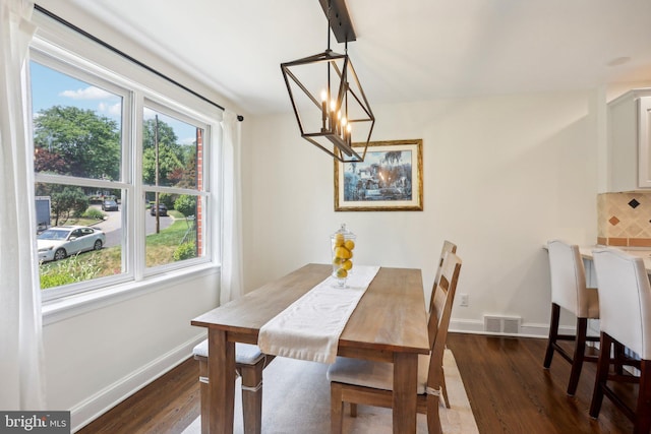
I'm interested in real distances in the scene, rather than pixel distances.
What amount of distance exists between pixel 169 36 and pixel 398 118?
223cm

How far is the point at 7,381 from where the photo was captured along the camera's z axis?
4.33 feet

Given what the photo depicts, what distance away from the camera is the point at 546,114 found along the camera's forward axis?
2961 mm

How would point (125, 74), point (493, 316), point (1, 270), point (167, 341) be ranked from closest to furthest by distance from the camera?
point (1, 270), point (125, 74), point (167, 341), point (493, 316)

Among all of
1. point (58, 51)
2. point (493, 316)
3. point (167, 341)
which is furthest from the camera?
point (493, 316)

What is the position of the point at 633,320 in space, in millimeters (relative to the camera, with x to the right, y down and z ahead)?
(1612, 543, 1591)

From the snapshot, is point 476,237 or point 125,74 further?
point 476,237

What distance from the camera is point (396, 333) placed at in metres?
1.21

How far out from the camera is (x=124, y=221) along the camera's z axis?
2168 millimetres

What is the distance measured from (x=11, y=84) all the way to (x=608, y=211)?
426 cm

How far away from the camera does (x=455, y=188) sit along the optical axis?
10.4ft

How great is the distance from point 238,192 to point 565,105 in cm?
333

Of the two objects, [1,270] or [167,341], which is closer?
[1,270]

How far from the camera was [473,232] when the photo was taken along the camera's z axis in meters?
3.13

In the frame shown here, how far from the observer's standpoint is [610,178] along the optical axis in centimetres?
276

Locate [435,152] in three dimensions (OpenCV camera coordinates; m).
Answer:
(1.16, -0.68, 3.21)

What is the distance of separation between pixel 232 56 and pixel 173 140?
904 millimetres

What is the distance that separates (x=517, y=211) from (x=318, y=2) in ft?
8.62

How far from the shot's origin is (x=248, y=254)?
368 cm

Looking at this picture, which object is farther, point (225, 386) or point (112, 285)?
point (112, 285)

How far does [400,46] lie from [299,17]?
2.47ft

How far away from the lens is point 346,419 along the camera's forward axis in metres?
1.77

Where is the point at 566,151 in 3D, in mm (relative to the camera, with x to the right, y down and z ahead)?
(2323, -629, 2934)
